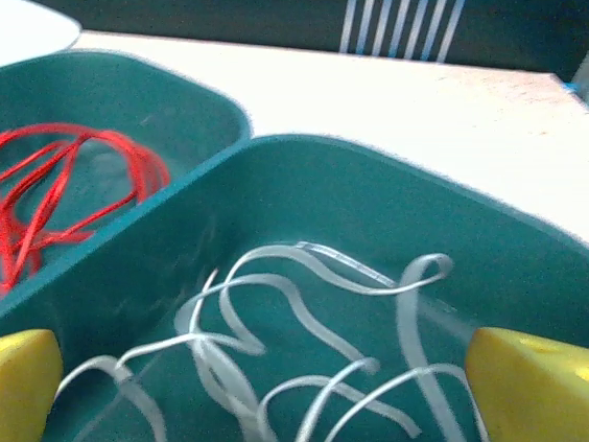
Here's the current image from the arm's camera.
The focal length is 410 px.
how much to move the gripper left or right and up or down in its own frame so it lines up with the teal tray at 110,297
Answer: left 0.053m / down 0.022m
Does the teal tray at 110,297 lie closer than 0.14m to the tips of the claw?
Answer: yes
